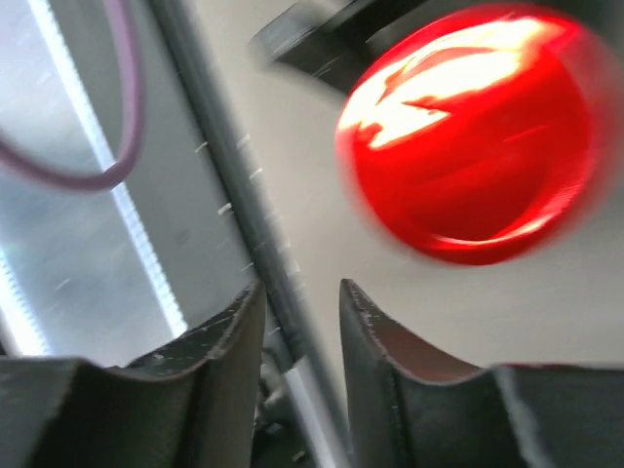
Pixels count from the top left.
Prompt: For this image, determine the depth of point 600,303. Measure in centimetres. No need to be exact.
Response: 20 cm

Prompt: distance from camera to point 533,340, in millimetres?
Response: 227 mm

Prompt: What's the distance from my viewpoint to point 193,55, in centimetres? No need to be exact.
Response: 29 cm

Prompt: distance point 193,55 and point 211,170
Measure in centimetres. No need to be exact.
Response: 9 cm

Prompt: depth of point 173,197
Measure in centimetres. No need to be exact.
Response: 34 cm

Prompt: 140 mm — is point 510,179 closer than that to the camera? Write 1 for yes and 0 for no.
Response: 1

